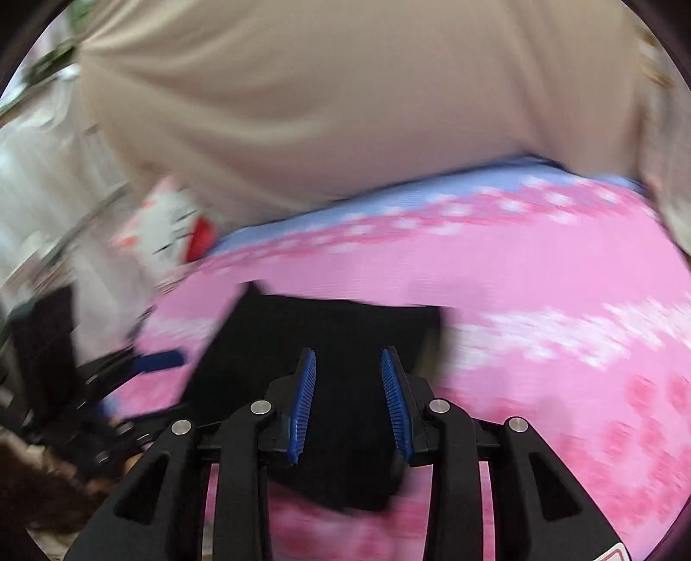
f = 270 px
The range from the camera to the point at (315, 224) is 0.59 m.
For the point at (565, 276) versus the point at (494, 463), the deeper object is the point at (565, 276).
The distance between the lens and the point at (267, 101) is 0.43 m.
